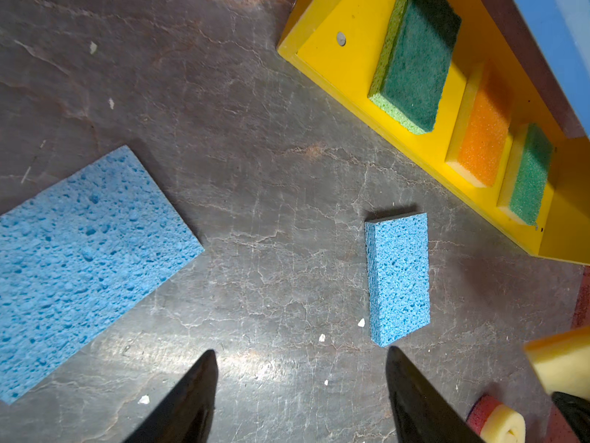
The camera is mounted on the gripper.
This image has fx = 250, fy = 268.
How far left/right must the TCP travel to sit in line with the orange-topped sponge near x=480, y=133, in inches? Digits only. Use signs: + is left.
-8.0
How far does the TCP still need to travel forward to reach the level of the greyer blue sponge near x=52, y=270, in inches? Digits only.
1.9
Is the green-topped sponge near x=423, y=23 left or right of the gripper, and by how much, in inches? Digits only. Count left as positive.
-4.5
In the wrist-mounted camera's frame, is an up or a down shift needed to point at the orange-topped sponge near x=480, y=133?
up
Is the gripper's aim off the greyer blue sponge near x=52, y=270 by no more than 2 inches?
no
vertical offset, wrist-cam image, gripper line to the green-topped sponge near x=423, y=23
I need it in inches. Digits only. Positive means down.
-5.3
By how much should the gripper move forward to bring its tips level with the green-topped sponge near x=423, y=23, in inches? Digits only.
8.3
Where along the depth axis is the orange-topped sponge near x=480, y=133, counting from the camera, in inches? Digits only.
10.9
